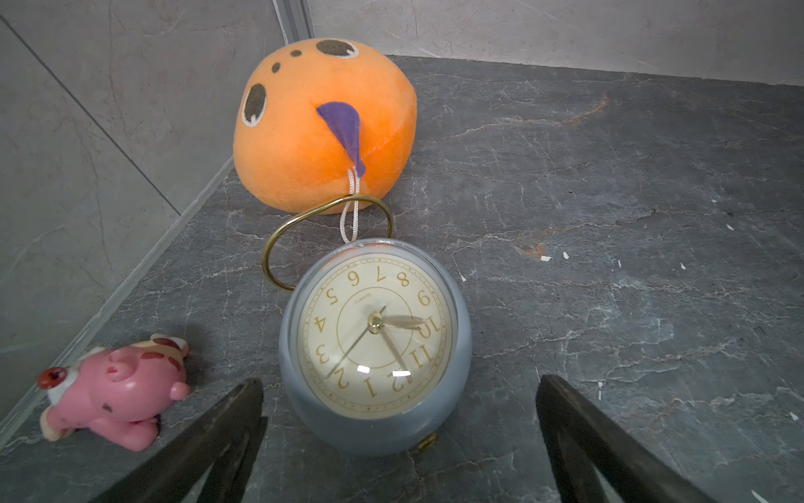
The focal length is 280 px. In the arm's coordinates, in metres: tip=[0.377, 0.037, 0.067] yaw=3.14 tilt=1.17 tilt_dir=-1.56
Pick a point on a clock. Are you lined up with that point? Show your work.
Clock: at (374, 339)
Where the gripper would land if lowered straight down: (402, 406)
Offset right in the image ≈ -0.011 m
Offset up in the image ≈ 0.024 m
Image right, in the arm's axes = (cos(yaw), sin(yaw)) = (cos(3.14), sin(3.14)) = (-1.000, 0.002)
Image up, in the arm's axes = (-sin(yaw), cos(yaw)) = (-0.002, -1.000)
Move = offset right × image right + offset up × image up = -0.011 × (-1.000, 0.002) + 0.024 × (-0.002, -1.000) = (0.011, -0.024) m
New position = tip + move = (0.377, 0.037) + (0.011, -0.024) = (0.388, 0.013) m
Length of the move = √(0.011² + (-0.024)²) = 0.026 m
Lined up (within 0.02 m)? 0.026 ≥ 0.02, so no
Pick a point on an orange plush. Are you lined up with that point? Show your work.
Orange plush: at (323, 130)
Where the gripper would land if lowered straight down: (402, 406)
Offset right in the image ≈ -0.038 m
Offset up in the image ≈ 0.110 m
Image right, in the arm's axes = (cos(yaw), sin(yaw)) = (cos(3.14), sin(3.14)) = (-1.000, 0.002)
Image up, in the arm's axes = (-sin(yaw), cos(yaw)) = (-0.002, -1.000)
Move = offset right × image right + offset up × image up = -0.038 × (-1.000, 0.002) + 0.110 × (-0.002, -1.000) = (0.038, -0.110) m
New position = tip + move = (0.377, 0.037) + (0.038, -0.110) = (0.415, -0.073) m
Length of the move = √(0.038² + (-0.110)²) = 0.116 m
Lined up (within 0.02 m)? 0.116 ≥ 0.02, so no
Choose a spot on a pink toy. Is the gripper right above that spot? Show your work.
Pink toy: at (118, 392)
Where the gripper would land if lowered straight down: (402, 406)
Offset right in the image ≈ -0.124 m
Offset up in the image ≈ 0.010 m
Image right, in the arm's axes = (cos(yaw), sin(yaw)) = (cos(3.14), sin(3.14)) = (-1.000, 0.002)
Image up, in the arm's axes = (-sin(yaw), cos(yaw)) = (-0.002, -1.000)
Move = offset right × image right + offset up × image up = -0.124 × (-1.000, 0.002) + 0.010 × (-0.002, -1.000) = (0.124, -0.010) m
New position = tip + move = (0.377, 0.037) + (0.124, -0.010) = (0.501, 0.027) m
Length of the move = √(0.124² + (-0.010)²) = 0.124 m
Lined up (within 0.02 m)? 0.124 ≥ 0.02, so no
